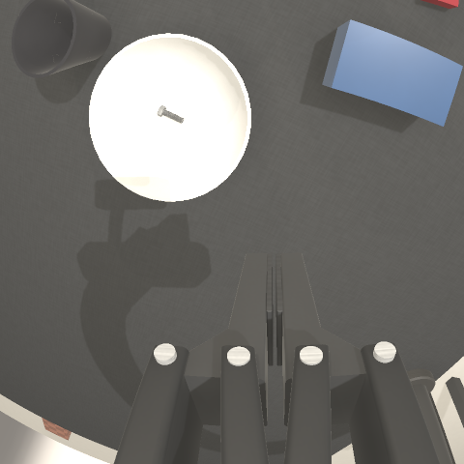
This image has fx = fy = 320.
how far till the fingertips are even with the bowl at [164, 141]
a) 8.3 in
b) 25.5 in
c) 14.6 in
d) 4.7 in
a
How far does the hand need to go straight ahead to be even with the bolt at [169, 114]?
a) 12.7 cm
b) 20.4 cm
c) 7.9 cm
b
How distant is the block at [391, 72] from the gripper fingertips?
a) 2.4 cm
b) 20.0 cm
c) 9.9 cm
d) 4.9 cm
b
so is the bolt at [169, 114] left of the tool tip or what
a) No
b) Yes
b
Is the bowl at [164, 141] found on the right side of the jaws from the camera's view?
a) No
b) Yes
a
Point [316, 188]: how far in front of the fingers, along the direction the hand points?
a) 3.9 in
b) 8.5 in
b
